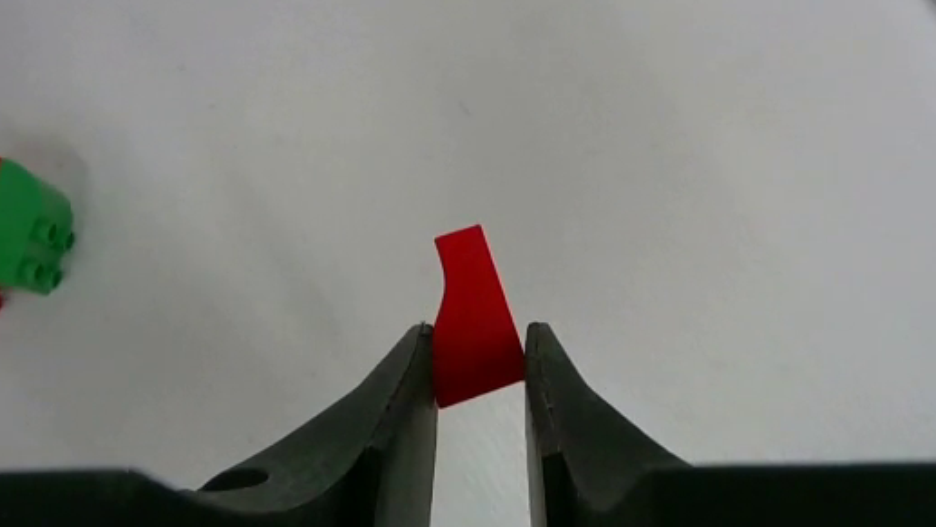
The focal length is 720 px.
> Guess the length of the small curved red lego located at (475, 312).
I'd guess 3.4 cm.
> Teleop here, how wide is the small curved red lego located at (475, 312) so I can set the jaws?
Around 1.6 cm, I'd say.
